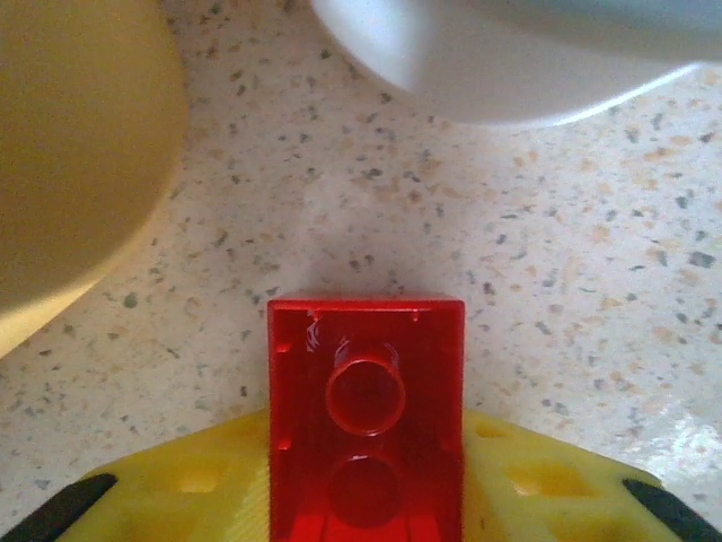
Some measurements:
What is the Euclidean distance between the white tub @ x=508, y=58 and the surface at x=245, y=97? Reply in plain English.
My estimate is 0.055 m.
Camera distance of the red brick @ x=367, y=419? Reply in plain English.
0.073 m, roughly.
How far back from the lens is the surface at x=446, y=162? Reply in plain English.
It's about 0.092 m away.
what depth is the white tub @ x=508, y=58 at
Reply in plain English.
Maybe 0.089 m.
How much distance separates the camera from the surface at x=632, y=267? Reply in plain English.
I'd estimate 0.091 m.
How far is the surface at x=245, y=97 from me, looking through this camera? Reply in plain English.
It's roughly 0.093 m from the lens.
